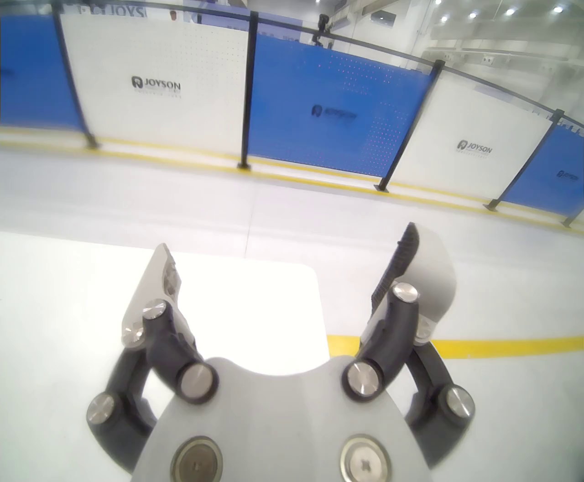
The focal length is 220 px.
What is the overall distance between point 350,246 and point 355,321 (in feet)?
1.803

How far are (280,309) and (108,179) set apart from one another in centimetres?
193.5

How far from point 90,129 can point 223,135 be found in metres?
1.243

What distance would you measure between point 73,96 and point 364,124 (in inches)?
98.85

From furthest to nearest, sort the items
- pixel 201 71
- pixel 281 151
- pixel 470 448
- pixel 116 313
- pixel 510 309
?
pixel 281 151 → pixel 201 71 → pixel 510 309 → pixel 470 448 → pixel 116 313

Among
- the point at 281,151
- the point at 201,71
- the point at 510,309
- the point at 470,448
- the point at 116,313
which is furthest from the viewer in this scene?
the point at 281,151

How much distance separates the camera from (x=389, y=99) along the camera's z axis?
1779 mm

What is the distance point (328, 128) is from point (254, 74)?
733 mm

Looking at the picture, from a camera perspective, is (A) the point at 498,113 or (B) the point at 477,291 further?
(A) the point at 498,113

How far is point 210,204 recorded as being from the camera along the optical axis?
159.4cm

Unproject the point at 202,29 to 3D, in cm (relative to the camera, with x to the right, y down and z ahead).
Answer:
(-63.8, -145.1, 147.1)

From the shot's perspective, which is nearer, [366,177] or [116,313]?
[116,313]

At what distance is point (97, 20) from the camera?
1.374 metres

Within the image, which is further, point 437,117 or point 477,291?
point 437,117

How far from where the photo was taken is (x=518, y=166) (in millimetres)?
2145

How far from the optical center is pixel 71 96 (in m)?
1.685

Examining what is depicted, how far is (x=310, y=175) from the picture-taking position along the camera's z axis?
7.034ft

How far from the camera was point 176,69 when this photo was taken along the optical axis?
1622 mm

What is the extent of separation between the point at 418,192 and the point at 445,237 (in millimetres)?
701

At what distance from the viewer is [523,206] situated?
8.079 feet

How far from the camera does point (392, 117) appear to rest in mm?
1867

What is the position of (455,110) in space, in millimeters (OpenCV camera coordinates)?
(1420, -1066, 1829)

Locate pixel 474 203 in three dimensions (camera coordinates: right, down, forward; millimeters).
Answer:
(2029, -328, 2369)
